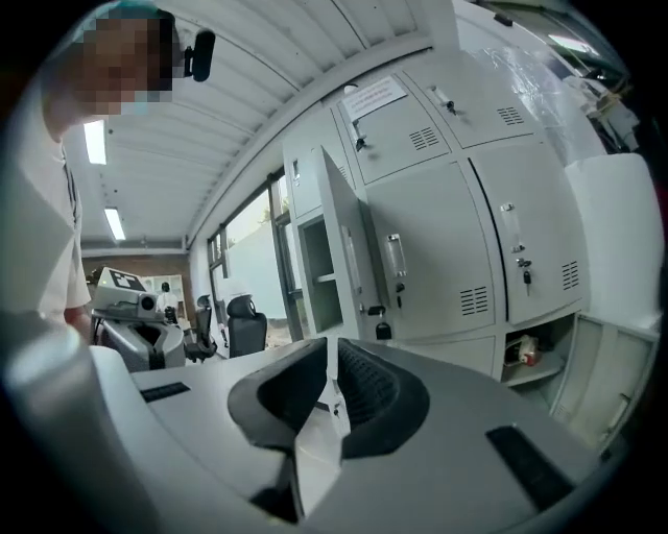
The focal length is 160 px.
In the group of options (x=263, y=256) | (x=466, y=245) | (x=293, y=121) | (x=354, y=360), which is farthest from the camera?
(x=263, y=256)

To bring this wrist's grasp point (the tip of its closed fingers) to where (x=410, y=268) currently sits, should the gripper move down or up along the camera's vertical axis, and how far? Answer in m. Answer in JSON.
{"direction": "up", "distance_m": 0.042}

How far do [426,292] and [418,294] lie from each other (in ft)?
0.069

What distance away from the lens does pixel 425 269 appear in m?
0.352

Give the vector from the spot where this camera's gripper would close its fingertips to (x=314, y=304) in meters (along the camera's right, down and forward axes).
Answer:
(-0.063, 0.097, 0.472)

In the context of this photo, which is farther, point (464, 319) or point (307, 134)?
point (307, 134)

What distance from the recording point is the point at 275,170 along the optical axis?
5.846ft

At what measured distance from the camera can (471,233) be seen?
0.300 m

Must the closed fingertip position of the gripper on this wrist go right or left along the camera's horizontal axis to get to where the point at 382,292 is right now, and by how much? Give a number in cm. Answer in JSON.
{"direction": "right", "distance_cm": 13.6}

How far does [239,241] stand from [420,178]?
264.3 cm

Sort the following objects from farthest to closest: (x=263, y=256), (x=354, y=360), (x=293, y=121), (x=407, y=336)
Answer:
1. (x=263, y=256)
2. (x=293, y=121)
3. (x=407, y=336)
4. (x=354, y=360)

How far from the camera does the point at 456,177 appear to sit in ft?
1.006

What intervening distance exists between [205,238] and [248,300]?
125.81 inches

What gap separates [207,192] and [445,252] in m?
3.130

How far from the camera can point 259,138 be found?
4.368 ft

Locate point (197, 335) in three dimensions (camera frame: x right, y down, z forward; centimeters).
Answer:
(-187.6, 98.7, 167.4)

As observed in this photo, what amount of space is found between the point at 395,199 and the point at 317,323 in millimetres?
487

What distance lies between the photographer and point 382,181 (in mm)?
415

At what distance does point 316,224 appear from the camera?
0.664 m

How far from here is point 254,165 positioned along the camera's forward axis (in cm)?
158.8

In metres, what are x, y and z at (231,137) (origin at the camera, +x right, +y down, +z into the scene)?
(-1.168, -1.454, 1.321)

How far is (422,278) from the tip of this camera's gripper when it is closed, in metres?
0.335

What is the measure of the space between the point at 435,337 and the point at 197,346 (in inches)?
104.17

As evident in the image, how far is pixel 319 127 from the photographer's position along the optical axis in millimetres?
525

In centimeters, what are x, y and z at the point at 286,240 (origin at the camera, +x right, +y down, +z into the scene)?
(-51.9, -26.3, 169.6)

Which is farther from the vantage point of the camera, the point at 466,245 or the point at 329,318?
the point at 329,318

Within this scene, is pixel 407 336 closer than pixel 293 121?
Yes
